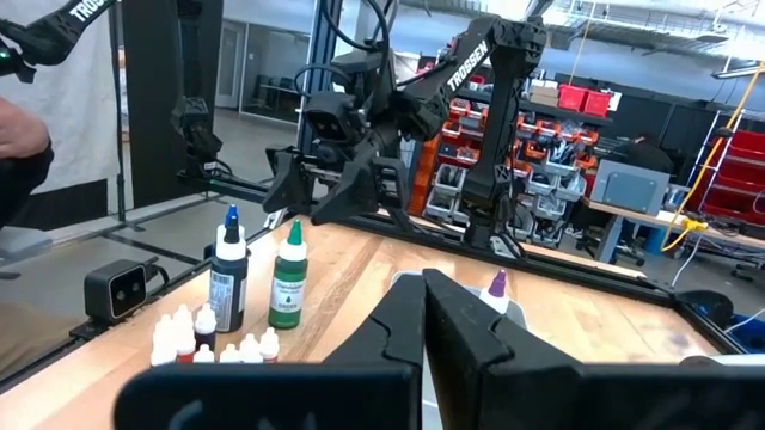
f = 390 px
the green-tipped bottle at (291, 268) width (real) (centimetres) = 3.3
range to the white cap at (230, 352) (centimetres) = 31.1
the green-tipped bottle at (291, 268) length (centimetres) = 12.0
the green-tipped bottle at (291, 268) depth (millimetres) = 402
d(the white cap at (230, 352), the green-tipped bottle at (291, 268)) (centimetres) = 11.0
